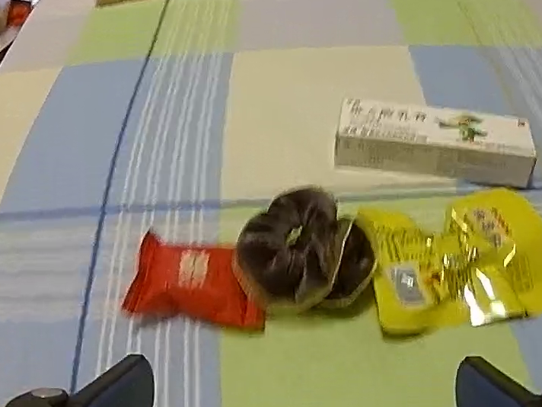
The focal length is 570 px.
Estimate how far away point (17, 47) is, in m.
0.462
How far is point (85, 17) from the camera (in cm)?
49.4
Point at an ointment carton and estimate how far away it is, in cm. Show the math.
Position in the image: (437, 142)
Opposite edges: (335, 130), (536, 154)
Size in the image = √((536 - 335)² + (154 - 130)²) = 202 px
True size ≈ 12.6 cm
Depth = focal length · true size / size in the image = 570 · 12.6 / 202 = 35.6 cm
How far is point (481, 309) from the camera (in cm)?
28.1
